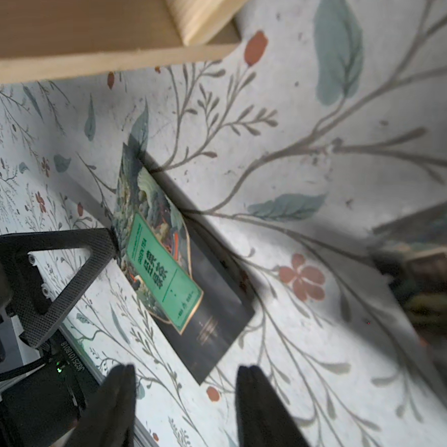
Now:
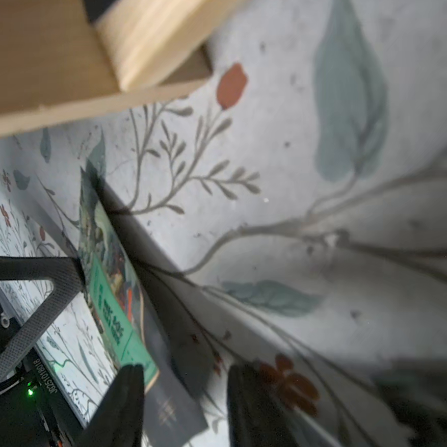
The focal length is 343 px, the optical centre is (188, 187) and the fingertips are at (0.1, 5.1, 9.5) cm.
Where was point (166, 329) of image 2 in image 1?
[211, 255]
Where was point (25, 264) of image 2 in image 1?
[66, 235]
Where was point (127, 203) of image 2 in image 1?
[166, 160]
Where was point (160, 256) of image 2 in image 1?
[195, 199]
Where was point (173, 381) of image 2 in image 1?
[217, 297]
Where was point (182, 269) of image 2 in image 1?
[214, 205]
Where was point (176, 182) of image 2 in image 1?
[210, 132]
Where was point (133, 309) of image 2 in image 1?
[180, 248]
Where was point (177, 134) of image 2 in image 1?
[212, 92]
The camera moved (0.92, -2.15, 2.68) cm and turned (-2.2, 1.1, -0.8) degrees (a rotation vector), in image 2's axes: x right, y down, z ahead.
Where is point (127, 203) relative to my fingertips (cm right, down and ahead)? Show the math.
Same point in image 1: (166, 160)
Lens distortion: small
With the camera's turn undone = (166, 160) rotated by (2.2, -1.1, 0.8) degrees = (160, 146)
Shift in y = 146 - 203 = -57 px
Pixels from centre = 146 - 187 = -41 px
Depth = (focal length * move down - pixels from centre * move ahead) / shift = (343 * (-2.15) - (-41) * 2.68) / (-57) = (-737.45 - (-109.88)) / (-57) = -627.57 / (-57) = 11.0 cm
Right of the camera = (x - centre x) * depth / focal length = (127 - 188) * 11.0 / 343 = -2.0 cm
Down from the camera = (y - centre y) * depth / focal length = (203 - 187) * 11.0 / 343 = 0.5 cm
From the fingertips = (right, down, depth) - fingertips = (-2.0, 0.5, 11.0) - (0.1, 5.1, 9.5) = (-2.1, -4.6, 1.5) cm
Is that point where the fingertips would close? no
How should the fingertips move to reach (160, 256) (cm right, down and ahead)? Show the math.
Same point in image 1: (195, 199)
Lens distortion: small
With the camera's turn undone = (195, 199) rotated by (2.2, -1.1, 0.8) degrees = (188, 186)
Shift in y = 186 - 256 = -70 px
Pixels from centre = 186 - 187 = -1 px
Depth = (focal length * move down - pixels from centre * move ahead) / shift = (343 * (-2.15) - (-1) * 2.68) / (-70) = (-737.45 - (-2.68)) / (-70) = -734.77 / (-70) = 10.5 cm
Right of the camera ≈ -0.9 cm
Down from the camera ≈ 1.9 cm
From the fingertips = (right, down, depth) - fingertips = (-0.9, 1.9, 10.5) - (0.1, 5.1, 9.5) = (-1.0, -3.2, 1.0) cm
Is that point where the fingertips would close? no
